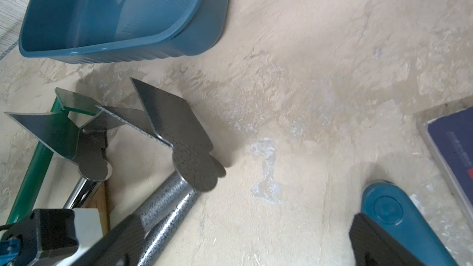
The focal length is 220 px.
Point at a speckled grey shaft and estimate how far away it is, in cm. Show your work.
Pixel: (156, 207)
Edge pixels: (152, 193), (170, 212)
Size in the image = sqrt((170 - 152)^2 + (212 - 193)^2) = 26 px
Real size ≈ 2.6 cm
Depth = focal length * real size / size in the image = 220 * 2.6 / 26 = 22.0 cm
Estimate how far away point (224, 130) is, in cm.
24.2
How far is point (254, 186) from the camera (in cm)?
21.6
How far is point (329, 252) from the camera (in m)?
0.179
